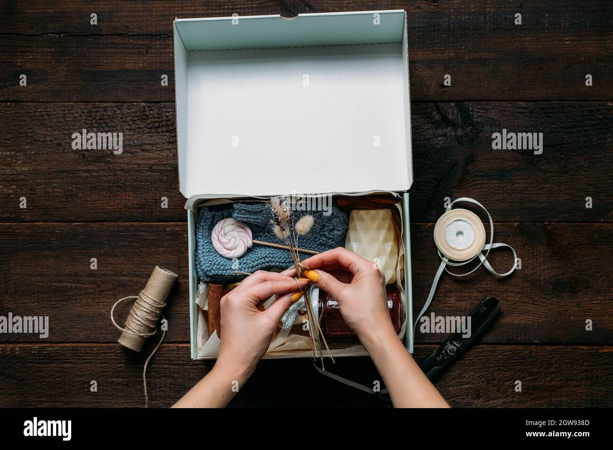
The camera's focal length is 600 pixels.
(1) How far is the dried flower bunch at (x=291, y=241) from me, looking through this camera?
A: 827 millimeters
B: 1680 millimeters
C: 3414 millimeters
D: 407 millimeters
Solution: A
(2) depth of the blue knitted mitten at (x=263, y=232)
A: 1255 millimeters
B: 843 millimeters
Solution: B
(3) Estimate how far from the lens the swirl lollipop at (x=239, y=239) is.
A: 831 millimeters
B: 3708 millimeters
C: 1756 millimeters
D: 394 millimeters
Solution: A
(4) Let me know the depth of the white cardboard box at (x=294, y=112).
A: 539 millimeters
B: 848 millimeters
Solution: B
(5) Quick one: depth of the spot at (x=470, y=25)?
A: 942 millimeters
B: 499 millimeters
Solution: A
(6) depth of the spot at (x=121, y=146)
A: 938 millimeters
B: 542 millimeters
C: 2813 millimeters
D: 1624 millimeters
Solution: A
